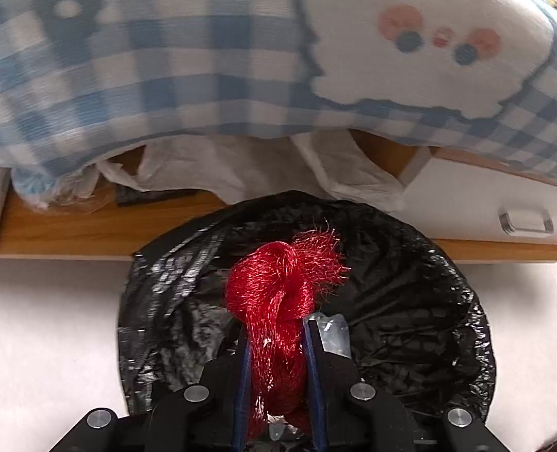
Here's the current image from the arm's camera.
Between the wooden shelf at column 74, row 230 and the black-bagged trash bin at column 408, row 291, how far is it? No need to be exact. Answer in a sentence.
The actual distance between the black-bagged trash bin at column 408, row 291 and the wooden shelf at column 74, row 230 is close to 15 inches.
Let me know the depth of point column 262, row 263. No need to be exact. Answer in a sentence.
The camera sees point column 262, row 263 at a depth of 5 inches.
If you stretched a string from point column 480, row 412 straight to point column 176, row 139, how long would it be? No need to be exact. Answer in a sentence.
Point column 176, row 139 lies at a distance from point column 480, row 412 of about 15 inches.
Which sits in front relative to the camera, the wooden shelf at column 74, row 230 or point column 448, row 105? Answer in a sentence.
In the depth comparison of the wooden shelf at column 74, row 230 and point column 448, row 105, the closer one is point column 448, row 105.
